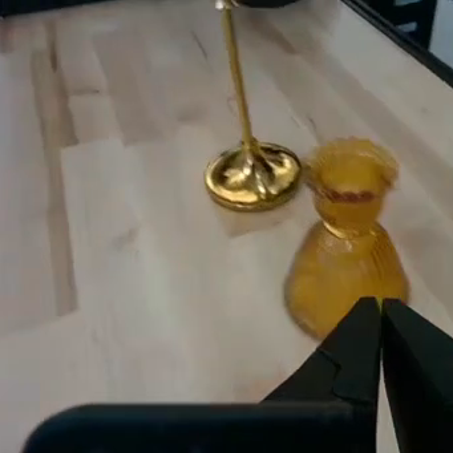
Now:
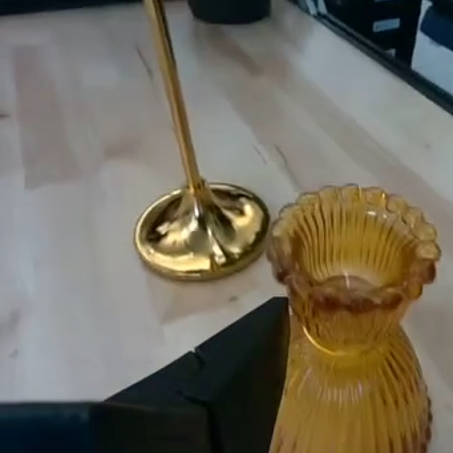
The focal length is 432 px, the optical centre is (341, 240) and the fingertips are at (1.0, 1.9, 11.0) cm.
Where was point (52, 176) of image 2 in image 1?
[142, 136]
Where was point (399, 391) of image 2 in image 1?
[382, 267]
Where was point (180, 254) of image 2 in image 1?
[238, 190]
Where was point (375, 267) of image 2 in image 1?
[364, 183]
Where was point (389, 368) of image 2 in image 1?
[376, 253]
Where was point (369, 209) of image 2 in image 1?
[362, 151]
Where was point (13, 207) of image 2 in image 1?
[119, 160]
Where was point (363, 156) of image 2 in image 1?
[374, 120]
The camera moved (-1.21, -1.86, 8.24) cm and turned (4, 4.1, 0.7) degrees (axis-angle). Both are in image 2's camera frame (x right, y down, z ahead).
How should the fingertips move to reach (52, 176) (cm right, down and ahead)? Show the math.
Match in image 1: (142, 136)
Lens distortion: small
Without the rotation = (142, 136) rotated by (-4, -4.1, -0.7) degrees = (105, 167)
Parallax in x = 105 - 52 = 53 px
Pixels from centre = 105 - 341 = -236 px
Depth = (focal length * move right - pixels from centre * move ahead) / parallax = (432 * (-1.21) - (-236) * 8.24) / 53 = (-522.72 - (-1944.64)) / 53 = 1421.92 / 53 = 26.8 cm
Right of the camera ≈ -18.2 cm
Down from the camera ≈ -4.0 cm
Offset = (right, down, depth) - fingertips = (-18.2, -4.0, 26.8) - (1.0, 1.9, 11.0) = (-19.2, -5.9, 15.8) cm
Between the fingers? no
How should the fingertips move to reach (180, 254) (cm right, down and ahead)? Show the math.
Match in image 1: (238, 190)
Lens distortion: small
Without the rotation = (238, 190) rotated by (-4, -4.1, -0.7) degrees = (205, 221)
Parallax in y = 221 - 254 = -33 px
Pixels from centre = 221 - 240 = -19 px
Depth = (focal length * move down - pixels from centre * move ahead) / parallax = (432 * (-1.86) - (-19) * 8.24) / (-33) = (-803.52 - (-156.56)) / (-33) = -646.96 / (-33) = 19.6 cm
Right of the camera = (x - centre x) * depth / focal length = (180 - 341) * 19.6 / 432 = -7.3 cm
Down from the camera = (y - centre y) * depth / focal length = (254 - 240) * 19.6 / 432 = 0.6 cm
Offset = (right, down, depth) - fingertips = (-7.3, 0.6, 19.6) - (1.0, 1.9, 11.0) = (-8.3, -1.3, 8.6) cm
Between the fingers? no
